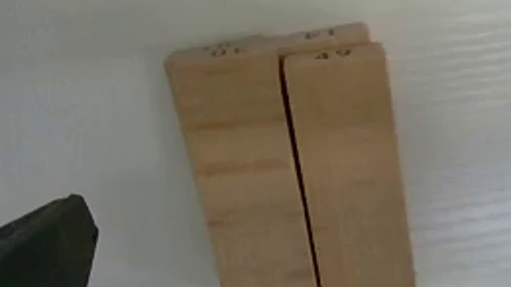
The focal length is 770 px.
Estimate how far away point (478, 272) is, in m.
0.232
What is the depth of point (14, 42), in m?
0.202
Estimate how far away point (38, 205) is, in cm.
21.7
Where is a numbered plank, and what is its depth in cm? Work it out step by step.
Position in the image: (337, 87)
Endpoints: (305, 196), (402, 182)
Span in the image = √((402 − 305)² + (196 − 182)²) = 98 px
True span ≈ 2.6 cm
Depth = focal length × true span / span in the image = 770 × 2.6 / 98 = 20.4 cm
